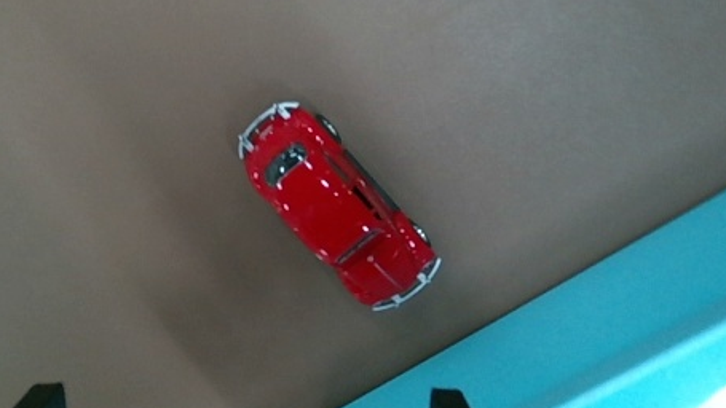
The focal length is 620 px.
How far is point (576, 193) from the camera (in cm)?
30.2
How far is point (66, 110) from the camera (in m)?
0.33
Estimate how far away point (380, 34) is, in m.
0.30
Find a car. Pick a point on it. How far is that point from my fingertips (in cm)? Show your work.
Where the fingertips would meet: at (253, 404), depth ≈ 16.4 cm
Car: at (299, 164), depth ≈ 28.7 cm
Ahead = object depth - fingertip depth = 28.7 - 16.4 = 12.3 cm
Right of the fingertips ≈ 1.3 cm
Down from the fingertips ≈ -6.6 cm
Total distance = √(ahead² + right² + down²) = √(12.3² + 1.3² + (-6.6)²) = 14.0 cm
